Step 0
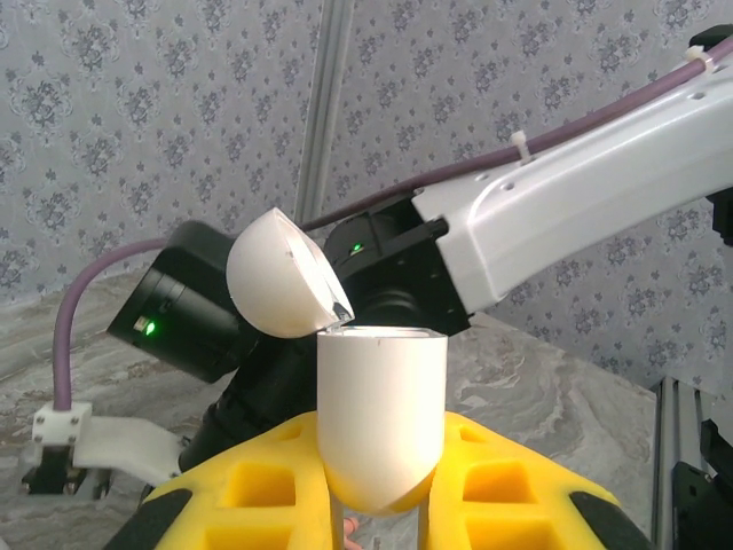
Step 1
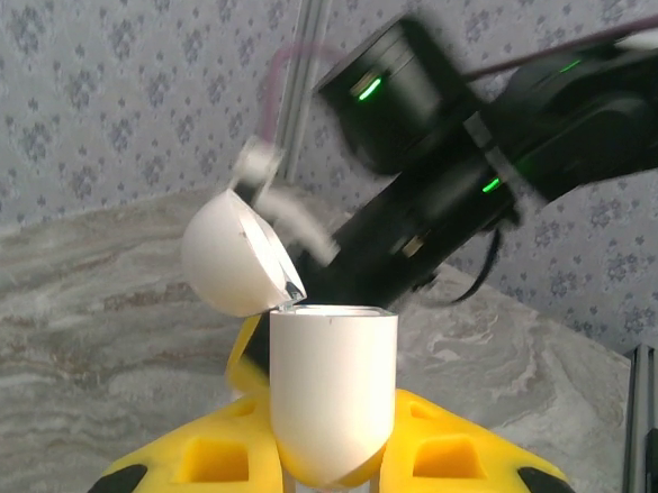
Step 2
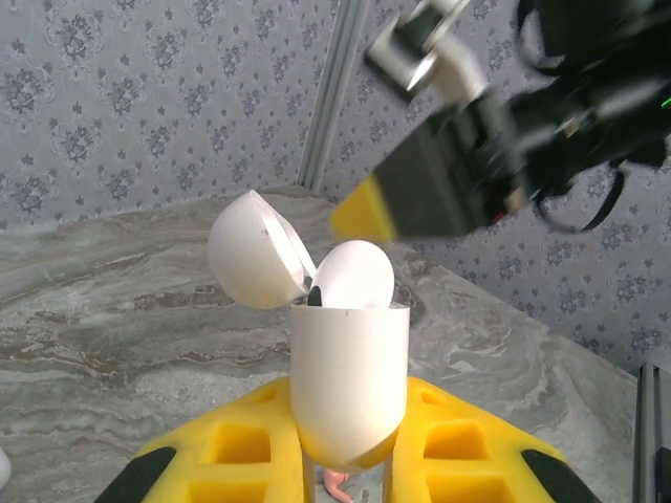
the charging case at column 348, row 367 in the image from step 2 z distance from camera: 6.5 cm
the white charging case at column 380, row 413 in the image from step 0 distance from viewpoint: 6.6 cm
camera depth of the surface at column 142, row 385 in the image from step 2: 36.5 cm
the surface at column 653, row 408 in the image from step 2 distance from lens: 54.7 cm
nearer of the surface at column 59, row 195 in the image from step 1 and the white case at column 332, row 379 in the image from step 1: the white case at column 332, row 379 in the image from step 1
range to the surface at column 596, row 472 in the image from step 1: 43.5 cm
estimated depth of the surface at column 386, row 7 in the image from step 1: 71.7 cm
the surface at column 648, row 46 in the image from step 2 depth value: 20.0 cm
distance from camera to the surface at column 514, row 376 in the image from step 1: 53.3 cm
